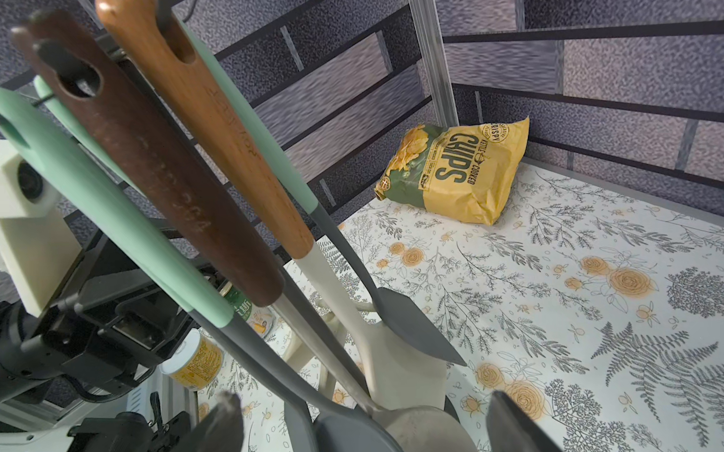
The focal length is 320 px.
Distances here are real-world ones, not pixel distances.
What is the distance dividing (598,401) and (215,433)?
383mm

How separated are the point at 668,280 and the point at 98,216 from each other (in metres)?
0.52

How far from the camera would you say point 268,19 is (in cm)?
53.3

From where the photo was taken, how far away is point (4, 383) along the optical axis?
20.6 centimetres

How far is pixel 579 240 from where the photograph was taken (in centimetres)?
45.0

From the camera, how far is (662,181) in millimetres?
461

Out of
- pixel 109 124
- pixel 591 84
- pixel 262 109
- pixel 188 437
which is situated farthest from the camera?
pixel 262 109

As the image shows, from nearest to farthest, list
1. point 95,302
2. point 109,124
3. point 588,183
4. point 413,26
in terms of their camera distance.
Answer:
point 109,124 < point 95,302 < point 588,183 < point 413,26

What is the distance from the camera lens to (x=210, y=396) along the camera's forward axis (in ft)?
1.67

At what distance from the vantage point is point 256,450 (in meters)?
0.41

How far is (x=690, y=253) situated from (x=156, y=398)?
2.410 feet

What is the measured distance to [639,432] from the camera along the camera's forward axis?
0.29 metres

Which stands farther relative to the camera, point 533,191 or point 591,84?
point 533,191

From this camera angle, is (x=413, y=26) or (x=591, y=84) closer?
(x=591, y=84)

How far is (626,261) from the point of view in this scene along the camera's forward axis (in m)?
0.41

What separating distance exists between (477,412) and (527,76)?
506 mm

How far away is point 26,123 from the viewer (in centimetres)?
9.4

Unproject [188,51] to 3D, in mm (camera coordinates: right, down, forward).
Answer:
(-58, -54, 105)

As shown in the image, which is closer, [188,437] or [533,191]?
[188,437]

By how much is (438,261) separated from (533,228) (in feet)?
0.50

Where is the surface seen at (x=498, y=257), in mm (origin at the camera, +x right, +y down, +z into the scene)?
(208, 45, 482)

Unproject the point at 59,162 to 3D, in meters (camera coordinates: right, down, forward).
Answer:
(-0.094, -0.018, 0.098)

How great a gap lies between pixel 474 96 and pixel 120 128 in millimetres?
707
